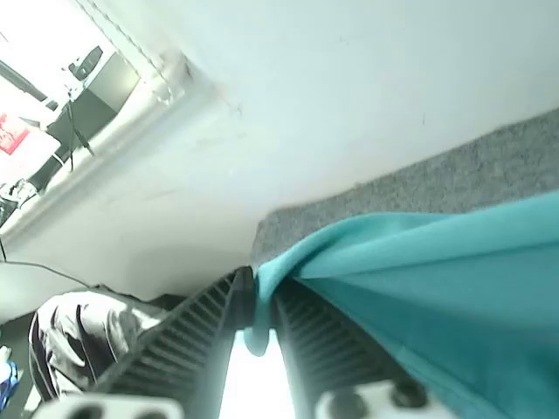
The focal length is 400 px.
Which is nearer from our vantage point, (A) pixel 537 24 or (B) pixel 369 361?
(B) pixel 369 361

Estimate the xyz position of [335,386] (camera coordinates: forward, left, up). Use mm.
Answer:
(82, -13, -37)

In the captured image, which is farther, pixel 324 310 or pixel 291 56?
pixel 291 56

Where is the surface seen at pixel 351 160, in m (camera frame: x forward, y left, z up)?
(0.555, -0.113, 0.064)

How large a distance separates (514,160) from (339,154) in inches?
8.49

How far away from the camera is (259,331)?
125 mm

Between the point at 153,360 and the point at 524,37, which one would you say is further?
the point at 524,37

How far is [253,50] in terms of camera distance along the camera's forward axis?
0.455m

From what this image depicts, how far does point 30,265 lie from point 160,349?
935 mm

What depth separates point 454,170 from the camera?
0.435 metres

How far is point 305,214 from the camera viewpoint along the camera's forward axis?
556 millimetres

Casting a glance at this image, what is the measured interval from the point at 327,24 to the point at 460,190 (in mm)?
226

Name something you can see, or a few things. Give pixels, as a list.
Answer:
- teal shirt (436, 271)

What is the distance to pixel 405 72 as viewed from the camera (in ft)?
1.476

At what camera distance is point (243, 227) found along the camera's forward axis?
2.333 feet

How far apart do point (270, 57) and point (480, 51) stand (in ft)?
0.735

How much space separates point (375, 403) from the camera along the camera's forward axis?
0.074 metres

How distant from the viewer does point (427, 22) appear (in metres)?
0.411
